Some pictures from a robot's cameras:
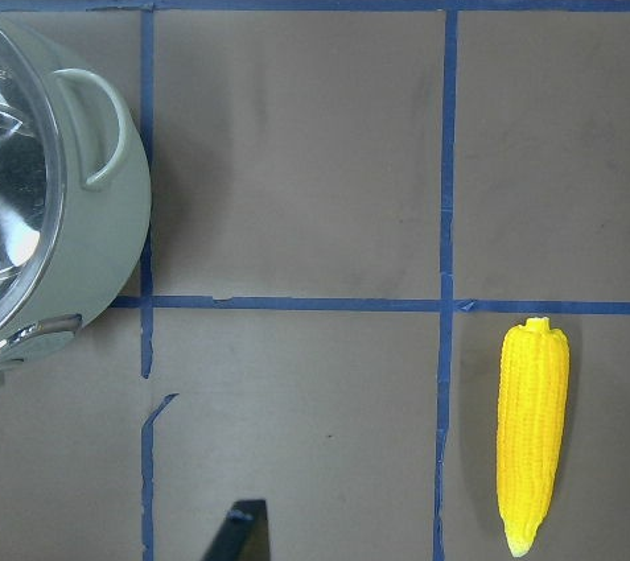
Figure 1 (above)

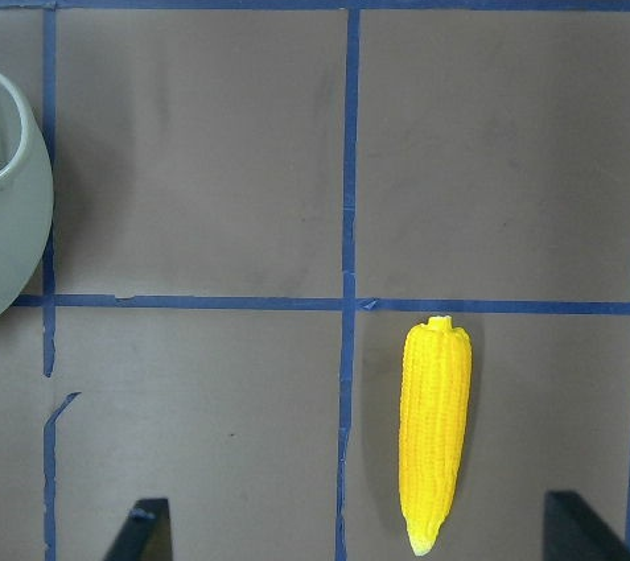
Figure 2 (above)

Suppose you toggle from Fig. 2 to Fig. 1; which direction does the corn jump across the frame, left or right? right
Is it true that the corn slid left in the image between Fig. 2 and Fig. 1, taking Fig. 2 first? no
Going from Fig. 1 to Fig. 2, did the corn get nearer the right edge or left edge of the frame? left edge
